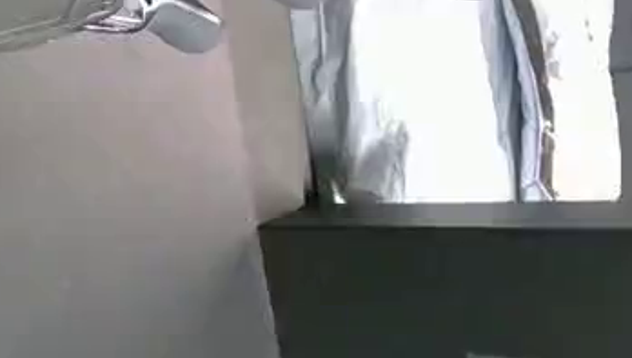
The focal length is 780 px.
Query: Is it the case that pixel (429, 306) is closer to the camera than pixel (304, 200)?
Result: Yep
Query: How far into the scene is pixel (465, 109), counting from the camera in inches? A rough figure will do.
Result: Depth: 16 inches.
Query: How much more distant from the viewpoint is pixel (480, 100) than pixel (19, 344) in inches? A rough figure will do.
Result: Pixel (480, 100) sits 7 inches further back.
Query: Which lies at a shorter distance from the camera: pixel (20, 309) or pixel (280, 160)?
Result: Looks like pixel (20, 309).
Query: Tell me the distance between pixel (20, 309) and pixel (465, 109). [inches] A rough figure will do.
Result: Close to 9 inches.
